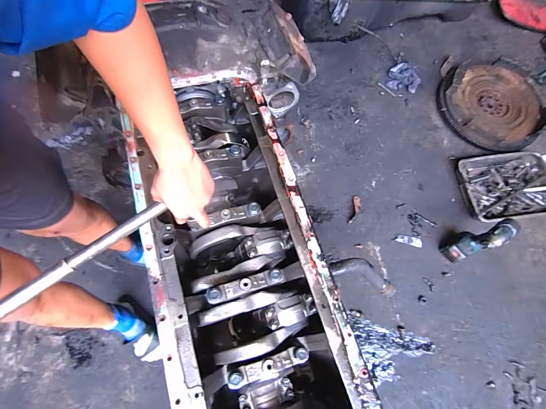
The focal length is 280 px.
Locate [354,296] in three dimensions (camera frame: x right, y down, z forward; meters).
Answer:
(0.320, 0.363, 1.114)

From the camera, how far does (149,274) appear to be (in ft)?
1.88

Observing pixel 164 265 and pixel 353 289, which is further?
pixel 353 289

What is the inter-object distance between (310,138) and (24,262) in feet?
3.67

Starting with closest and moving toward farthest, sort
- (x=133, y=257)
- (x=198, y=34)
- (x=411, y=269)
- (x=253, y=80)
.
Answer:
(x=198, y=34), (x=253, y=80), (x=133, y=257), (x=411, y=269)

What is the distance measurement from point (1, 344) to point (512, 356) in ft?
6.21

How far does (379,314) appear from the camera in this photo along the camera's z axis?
1.08 meters

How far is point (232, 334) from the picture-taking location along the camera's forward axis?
79.6 cm

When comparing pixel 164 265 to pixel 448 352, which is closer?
pixel 164 265

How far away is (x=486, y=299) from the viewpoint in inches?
44.54

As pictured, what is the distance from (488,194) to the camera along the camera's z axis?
125.3 cm

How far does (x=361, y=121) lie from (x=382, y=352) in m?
1.02

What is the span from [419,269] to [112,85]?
3.950 ft

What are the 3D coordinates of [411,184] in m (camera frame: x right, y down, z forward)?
(0.627, -0.089, 1.278)

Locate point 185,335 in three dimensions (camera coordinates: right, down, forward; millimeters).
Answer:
(-167, 251, 540)

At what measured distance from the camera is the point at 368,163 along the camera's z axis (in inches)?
51.62

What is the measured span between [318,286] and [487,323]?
3.071 ft

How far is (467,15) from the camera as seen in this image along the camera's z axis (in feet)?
5.40

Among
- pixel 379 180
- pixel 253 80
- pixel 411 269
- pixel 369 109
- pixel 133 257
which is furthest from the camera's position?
pixel 369 109

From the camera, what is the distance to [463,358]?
1.05 meters

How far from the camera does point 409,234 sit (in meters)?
1.20

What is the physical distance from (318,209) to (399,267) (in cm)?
40.6
